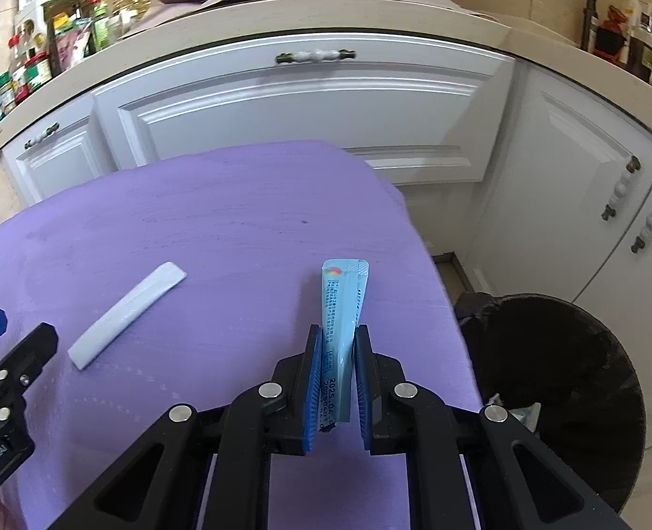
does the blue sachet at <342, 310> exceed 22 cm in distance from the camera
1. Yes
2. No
2
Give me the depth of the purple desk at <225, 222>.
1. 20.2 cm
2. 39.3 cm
1
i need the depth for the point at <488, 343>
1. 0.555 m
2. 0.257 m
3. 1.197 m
2
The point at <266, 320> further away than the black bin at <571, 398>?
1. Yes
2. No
2
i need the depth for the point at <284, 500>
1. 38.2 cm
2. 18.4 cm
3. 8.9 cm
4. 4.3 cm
3
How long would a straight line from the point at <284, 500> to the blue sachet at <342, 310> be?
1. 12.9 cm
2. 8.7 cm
2
